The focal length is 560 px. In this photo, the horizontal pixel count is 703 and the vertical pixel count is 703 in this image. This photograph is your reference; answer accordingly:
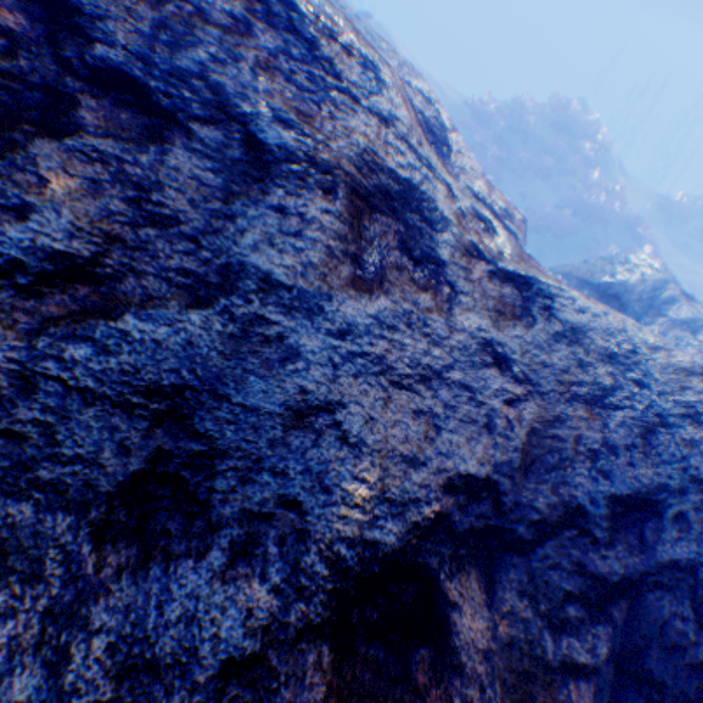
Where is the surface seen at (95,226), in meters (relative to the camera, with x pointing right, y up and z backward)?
(-0.91, 0.44, -2.11)

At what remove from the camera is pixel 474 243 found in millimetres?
3514

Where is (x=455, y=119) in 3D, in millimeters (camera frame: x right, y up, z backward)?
(3982, 8615, -21536)

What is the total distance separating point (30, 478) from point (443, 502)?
160 cm

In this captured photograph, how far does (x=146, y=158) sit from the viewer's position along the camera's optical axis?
92.0 inches

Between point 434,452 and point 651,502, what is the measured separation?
1562 millimetres

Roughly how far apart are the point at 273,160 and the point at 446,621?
2180mm

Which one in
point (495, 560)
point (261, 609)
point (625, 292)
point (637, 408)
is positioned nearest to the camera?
point (261, 609)

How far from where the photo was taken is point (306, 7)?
3.27m

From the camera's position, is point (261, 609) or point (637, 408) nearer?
point (261, 609)

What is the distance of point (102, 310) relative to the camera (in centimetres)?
197

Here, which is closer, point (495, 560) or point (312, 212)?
point (312, 212)

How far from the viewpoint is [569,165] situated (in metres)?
21.9

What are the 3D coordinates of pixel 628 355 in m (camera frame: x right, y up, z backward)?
(1.87, -0.04, -3.66)

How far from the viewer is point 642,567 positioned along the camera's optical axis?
295 cm

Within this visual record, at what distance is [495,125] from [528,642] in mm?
22638

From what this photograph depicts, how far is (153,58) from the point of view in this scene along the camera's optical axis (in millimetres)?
2559

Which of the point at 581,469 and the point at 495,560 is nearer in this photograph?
the point at 495,560

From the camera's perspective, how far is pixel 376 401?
2419mm

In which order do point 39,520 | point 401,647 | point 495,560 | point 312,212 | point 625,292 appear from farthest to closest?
point 625,292
point 495,560
point 312,212
point 401,647
point 39,520

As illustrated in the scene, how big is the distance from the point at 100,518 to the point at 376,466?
3.40 ft

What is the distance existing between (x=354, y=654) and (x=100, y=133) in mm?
2233

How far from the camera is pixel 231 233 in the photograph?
2.35 m
